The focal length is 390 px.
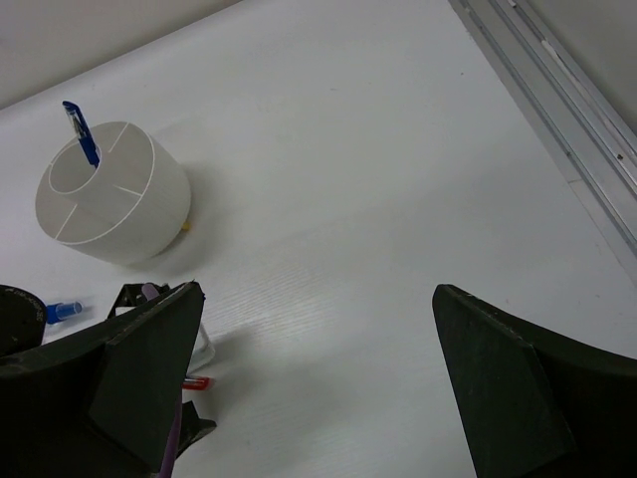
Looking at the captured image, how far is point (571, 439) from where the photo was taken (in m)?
0.07

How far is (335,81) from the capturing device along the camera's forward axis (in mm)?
495

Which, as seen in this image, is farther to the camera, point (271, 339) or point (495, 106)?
point (495, 106)

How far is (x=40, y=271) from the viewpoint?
50.2 cm

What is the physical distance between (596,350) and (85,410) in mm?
104

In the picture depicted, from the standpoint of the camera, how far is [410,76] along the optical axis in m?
0.47

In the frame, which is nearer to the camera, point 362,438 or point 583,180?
point 362,438

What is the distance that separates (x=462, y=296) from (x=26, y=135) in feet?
2.38

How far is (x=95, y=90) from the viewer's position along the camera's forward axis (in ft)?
2.00

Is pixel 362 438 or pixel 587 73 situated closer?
pixel 362 438

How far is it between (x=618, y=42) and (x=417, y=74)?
0.701 ft

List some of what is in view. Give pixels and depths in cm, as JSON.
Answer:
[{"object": "blue pen", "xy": [81, 134], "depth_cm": 37.9}, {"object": "tub", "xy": [112, 194], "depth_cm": 39.6}]

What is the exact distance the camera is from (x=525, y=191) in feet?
1.25

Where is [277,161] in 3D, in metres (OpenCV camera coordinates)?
(-0.045, -0.090, 0.471)

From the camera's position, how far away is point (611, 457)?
0.202ft

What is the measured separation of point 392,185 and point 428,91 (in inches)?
5.08

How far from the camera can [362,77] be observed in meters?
0.49

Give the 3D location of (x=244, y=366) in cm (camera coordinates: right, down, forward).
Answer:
(-7.0, 12.8, 38.8)
